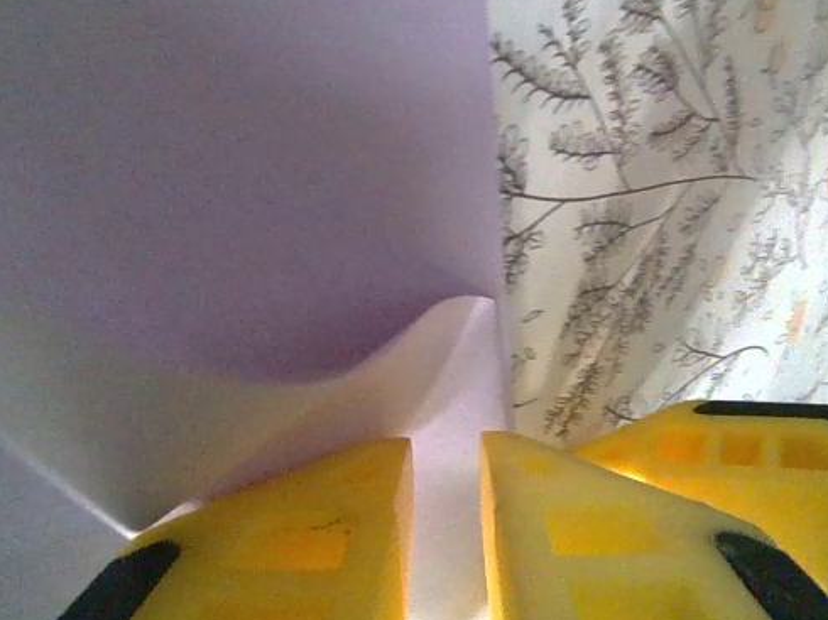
Q1. From the wrist camera, does the sheet at pixel (193, 124) show up left or right of the gripper? Tell me briefly.
A1. Looks like left.

Q2. how much up/down does the arm need to go, in the end effector's frame, to face the sheet at pixel (193, 124) straight on
Tell me briefly.
A2. Go 5.3 cm up.

